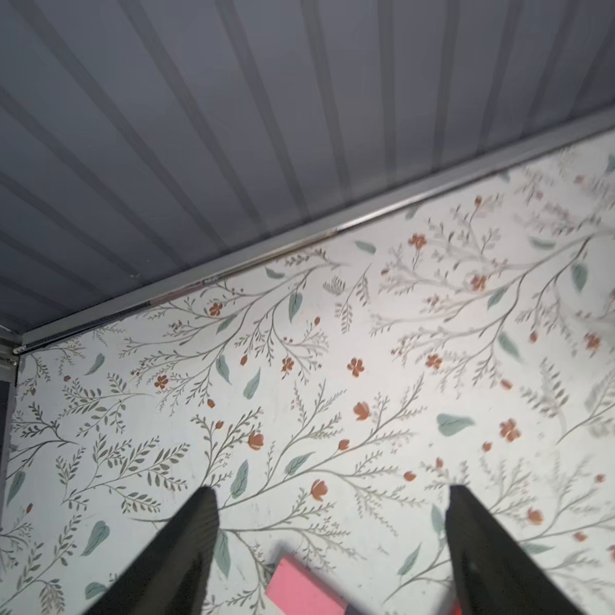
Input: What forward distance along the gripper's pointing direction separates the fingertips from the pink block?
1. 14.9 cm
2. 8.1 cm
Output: 2.
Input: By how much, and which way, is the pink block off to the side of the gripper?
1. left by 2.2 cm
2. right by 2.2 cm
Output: 1.
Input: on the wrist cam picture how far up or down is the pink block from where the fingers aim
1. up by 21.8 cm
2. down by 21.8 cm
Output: 2.
